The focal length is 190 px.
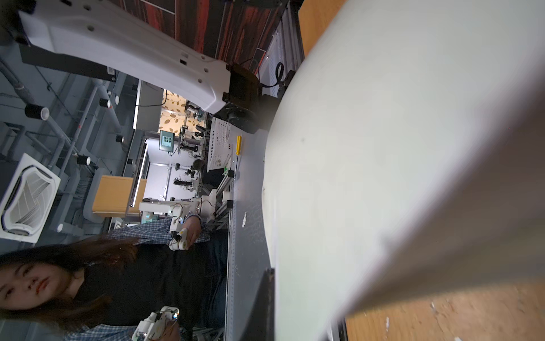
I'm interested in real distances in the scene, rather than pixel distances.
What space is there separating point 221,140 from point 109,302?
782 mm

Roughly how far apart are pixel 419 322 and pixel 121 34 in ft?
1.243

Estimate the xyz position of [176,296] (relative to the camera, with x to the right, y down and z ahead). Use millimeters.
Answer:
(-417, 507, 813)

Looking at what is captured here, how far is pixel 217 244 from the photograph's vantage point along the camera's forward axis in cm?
92.8

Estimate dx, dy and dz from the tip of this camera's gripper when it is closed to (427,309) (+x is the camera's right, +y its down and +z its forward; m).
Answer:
(0.125, 0.057, 0.061)

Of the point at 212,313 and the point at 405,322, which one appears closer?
the point at 405,322

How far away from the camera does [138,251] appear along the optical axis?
0.856 meters

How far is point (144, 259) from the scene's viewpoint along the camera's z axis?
846mm

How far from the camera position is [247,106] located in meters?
0.305

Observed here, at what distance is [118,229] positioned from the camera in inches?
34.14

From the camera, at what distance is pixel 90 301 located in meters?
0.755

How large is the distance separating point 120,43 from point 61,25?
4.2 centimetres

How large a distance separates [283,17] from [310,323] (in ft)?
1.970

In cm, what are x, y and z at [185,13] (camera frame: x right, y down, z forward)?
(-22.9, -37.2, 48.9)

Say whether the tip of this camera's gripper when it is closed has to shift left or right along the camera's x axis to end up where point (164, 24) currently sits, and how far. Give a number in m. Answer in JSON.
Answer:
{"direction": "left", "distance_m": 0.294}

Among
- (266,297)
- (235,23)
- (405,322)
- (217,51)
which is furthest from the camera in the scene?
(217,51)

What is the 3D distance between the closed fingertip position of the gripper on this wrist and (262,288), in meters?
0.021

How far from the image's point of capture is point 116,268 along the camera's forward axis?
0.810m

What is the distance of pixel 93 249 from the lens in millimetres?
803

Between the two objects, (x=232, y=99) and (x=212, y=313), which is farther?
(x=212, y=313)

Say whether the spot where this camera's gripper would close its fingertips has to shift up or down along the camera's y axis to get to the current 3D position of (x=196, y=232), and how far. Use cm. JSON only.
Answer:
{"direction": "down", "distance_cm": 21.7}

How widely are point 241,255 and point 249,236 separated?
83mm

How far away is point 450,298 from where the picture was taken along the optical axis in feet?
0.472

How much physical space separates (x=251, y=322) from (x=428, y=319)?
0.176 m

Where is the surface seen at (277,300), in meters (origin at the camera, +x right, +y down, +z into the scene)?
(0.001, 0.046, 0.072)

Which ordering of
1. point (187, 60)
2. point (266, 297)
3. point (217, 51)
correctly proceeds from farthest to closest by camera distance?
point (217, 51) → point (187, 60) → point (266, 297)

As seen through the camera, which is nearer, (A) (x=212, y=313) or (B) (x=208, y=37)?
(B) (x=208, y=37)
